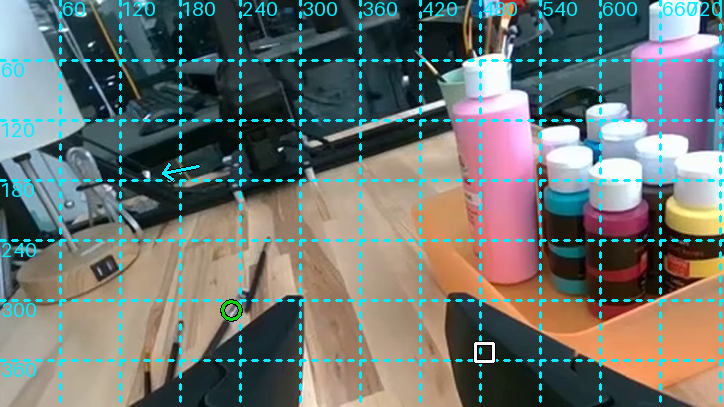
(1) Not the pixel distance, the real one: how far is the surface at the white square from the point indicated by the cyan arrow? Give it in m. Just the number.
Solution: 1.013
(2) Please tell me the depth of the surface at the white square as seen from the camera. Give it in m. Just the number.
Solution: 0.083
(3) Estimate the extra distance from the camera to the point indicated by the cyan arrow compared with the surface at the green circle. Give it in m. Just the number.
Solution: 0.569
